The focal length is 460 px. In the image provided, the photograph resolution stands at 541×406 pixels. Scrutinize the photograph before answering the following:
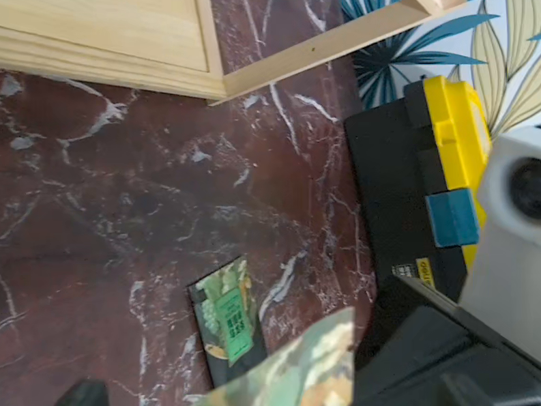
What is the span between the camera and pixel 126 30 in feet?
1.044

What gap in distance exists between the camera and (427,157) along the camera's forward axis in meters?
0.619

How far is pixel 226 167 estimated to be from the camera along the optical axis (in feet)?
1.407

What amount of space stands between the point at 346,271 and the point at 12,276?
43.2cm

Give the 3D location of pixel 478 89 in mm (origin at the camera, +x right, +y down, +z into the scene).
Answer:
(347, -180, 747)

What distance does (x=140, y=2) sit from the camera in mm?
334

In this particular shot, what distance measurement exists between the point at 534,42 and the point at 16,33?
736mm

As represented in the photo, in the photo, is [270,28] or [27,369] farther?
[270,28]

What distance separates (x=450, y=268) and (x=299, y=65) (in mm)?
377

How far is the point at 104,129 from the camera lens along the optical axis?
31.7cm

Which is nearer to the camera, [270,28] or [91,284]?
[91,284]

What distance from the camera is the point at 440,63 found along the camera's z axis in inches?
30.42

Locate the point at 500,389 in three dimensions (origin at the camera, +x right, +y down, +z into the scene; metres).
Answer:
(0.070, 0.052, 0.148)

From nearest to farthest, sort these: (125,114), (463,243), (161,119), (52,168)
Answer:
(52,168) → (125,114) → (161,119) → (463,243)

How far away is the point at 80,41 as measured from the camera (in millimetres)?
284

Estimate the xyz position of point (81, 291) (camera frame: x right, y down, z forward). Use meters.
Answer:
(-0.115, 0.048, 0.287)

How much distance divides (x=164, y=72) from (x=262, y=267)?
7.92 inches

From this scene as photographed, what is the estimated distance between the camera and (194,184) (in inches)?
15.30

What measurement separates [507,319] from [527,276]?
0.067 ft

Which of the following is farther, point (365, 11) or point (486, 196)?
point (365, 11)

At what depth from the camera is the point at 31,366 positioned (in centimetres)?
25.6

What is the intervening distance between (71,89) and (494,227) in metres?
0.261

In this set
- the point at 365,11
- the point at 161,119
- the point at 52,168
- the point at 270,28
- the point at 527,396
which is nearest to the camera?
the point at 527,396
